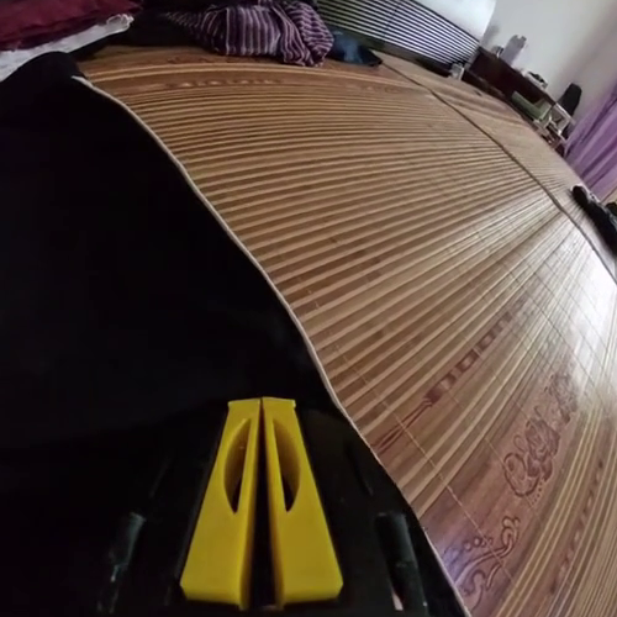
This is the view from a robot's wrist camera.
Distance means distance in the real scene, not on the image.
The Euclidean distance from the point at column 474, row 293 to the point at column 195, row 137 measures 0.373 meters.
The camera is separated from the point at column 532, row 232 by 0.598 meters.
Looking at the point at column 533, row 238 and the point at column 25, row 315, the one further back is the point at column 533, row 238.
